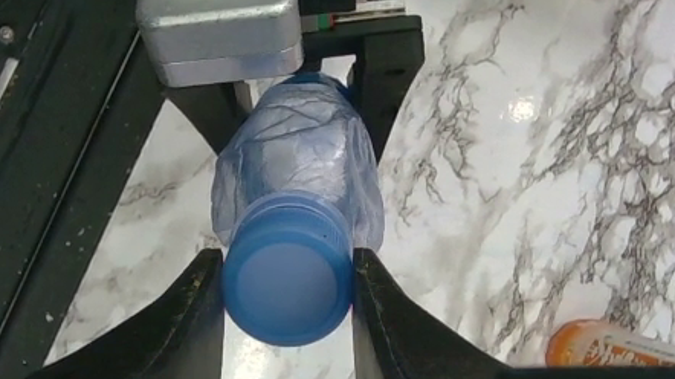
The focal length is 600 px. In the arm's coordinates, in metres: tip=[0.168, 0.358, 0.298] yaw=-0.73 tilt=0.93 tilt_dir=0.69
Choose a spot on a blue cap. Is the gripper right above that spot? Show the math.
Blue cap: pixel (289, 257)
Where the gripper would land: (291, 264)
Offset right in the picture ≈ -0.003 m
Offset up in the picture ≈ 0.003 m
Picture right, in the arm's axes = (cos(yaw), sin(yaw)) = (cos(-0.73), sin(-0.73)) = (0.745, -0.667)
Picture up, in the arm's axes = (-sin(yaw), cos(yaw)) = (0.667, 0.745)
Move = offset right × picture right + offset up × picture up = -0.003 × (0.745, -0.667) + 0.003 × (0.667, 0.745) = (0.000, 0.004) m
Target = tip + move = (0.168, 0.358) + (0.000, 0.004) = (0.168, 0.362) m
Distance to move = √(0.000² + 0.004²) = 0.004 m
Lined up (within 0.02 m)? 0.004 < 0.02, so yes
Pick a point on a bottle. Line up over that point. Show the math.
Bottle: pixel (297, 200)
Where the gripper would land: (291, 264)
Offset right in the picture ≈ 0.002 m
Offset up in the picture ≈ 0.016 m
Picture right, in the arm's axes = (cos(yaw), sin(yaw)) = (cos(-0.73), sin(-0.73)) = (0.745, -0.667)
Picture up, in the arm's axes = (-sin(yaw), cos(yaw)) = (0.667, 0.745)
Move = offset right × picture right + offset up × picture up = 0.002 × (0.745, -0.667) + 0.016 × (0.667, 0.745) = (0.012, 0.011) m
Target = tip + move = (0.168, 0.358) + (0.012, 0.011) = (0.180, 0.369) m
Distance to move = √(0.012² + 0.011²) = 0.016 m
Lined up before moving (within 0.02 m)? 0.016 < 0.02, so yes
